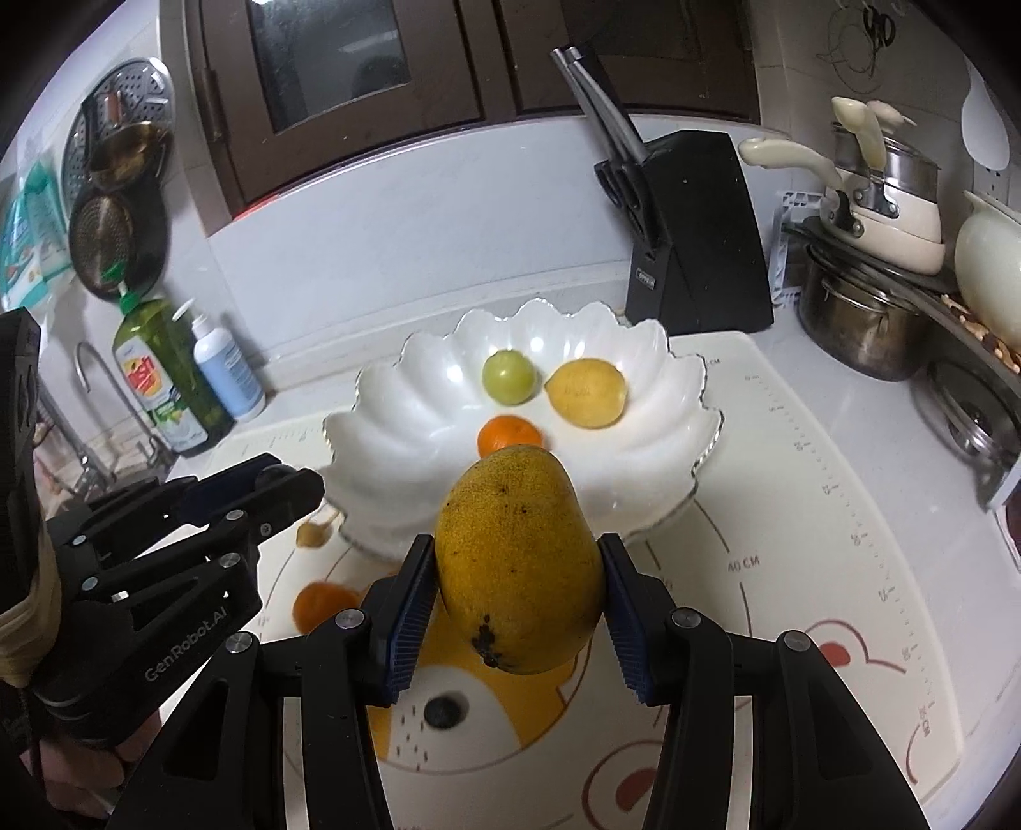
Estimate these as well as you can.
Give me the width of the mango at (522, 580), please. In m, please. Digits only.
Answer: 0.046
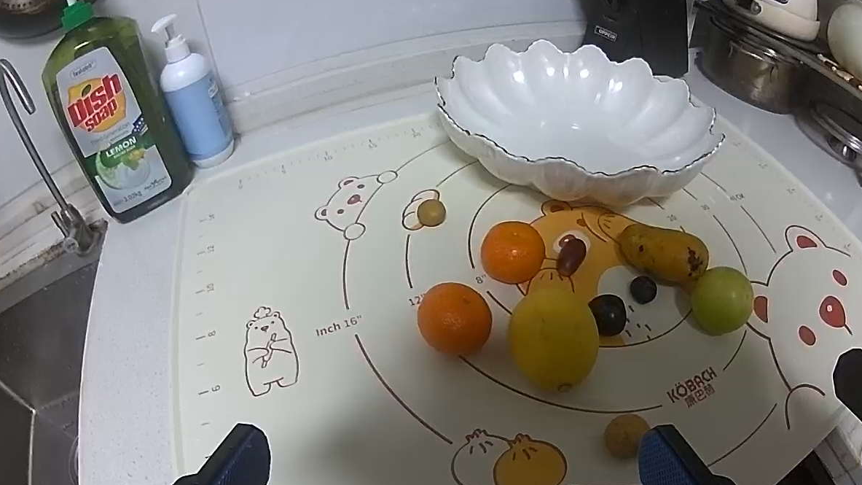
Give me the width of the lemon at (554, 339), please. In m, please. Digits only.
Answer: 0.058
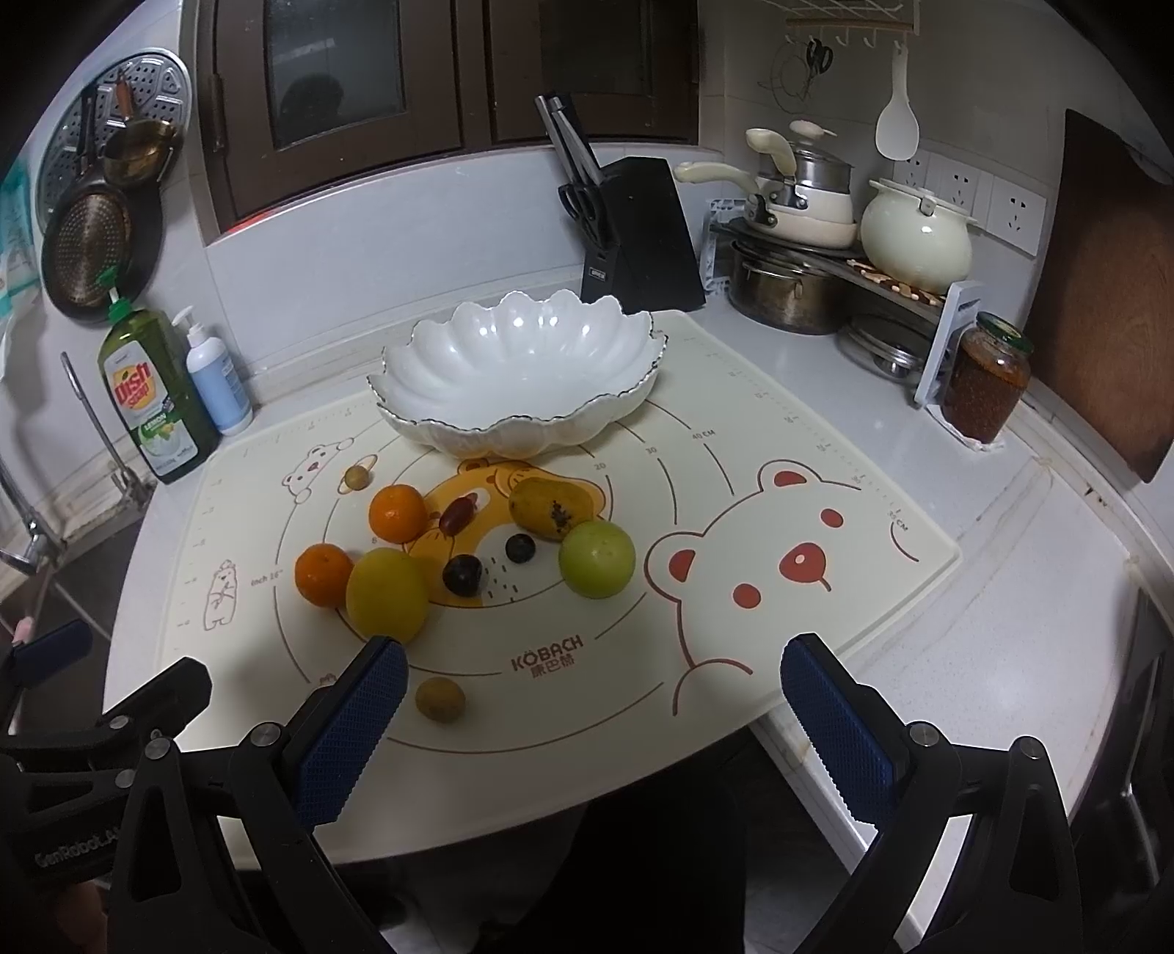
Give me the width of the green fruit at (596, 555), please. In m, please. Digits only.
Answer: 0.047
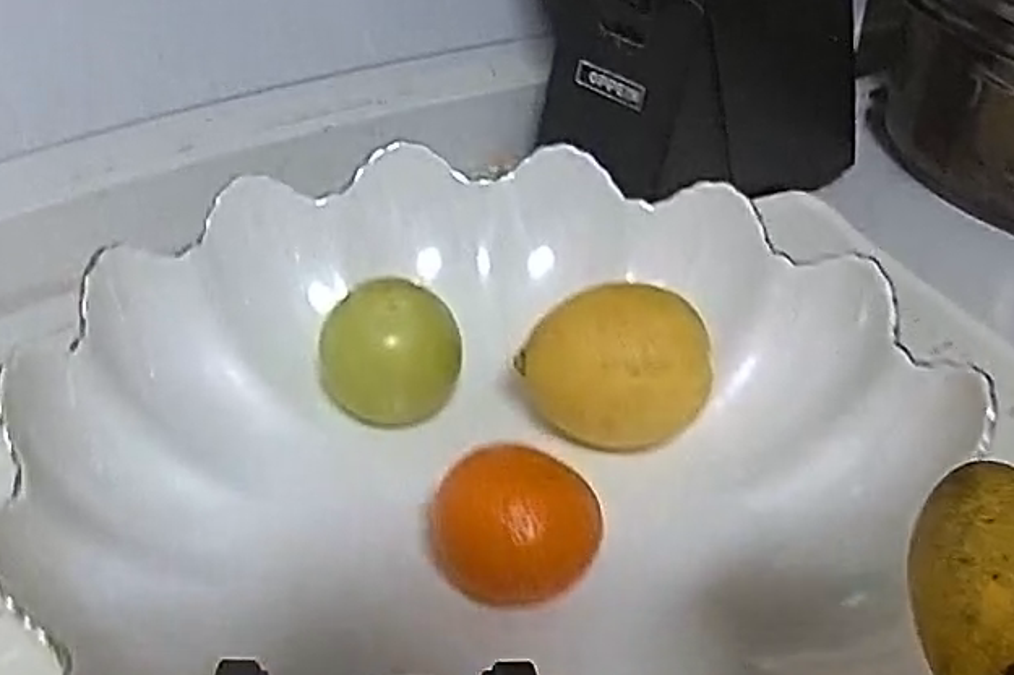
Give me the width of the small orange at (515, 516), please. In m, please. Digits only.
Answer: 0.047
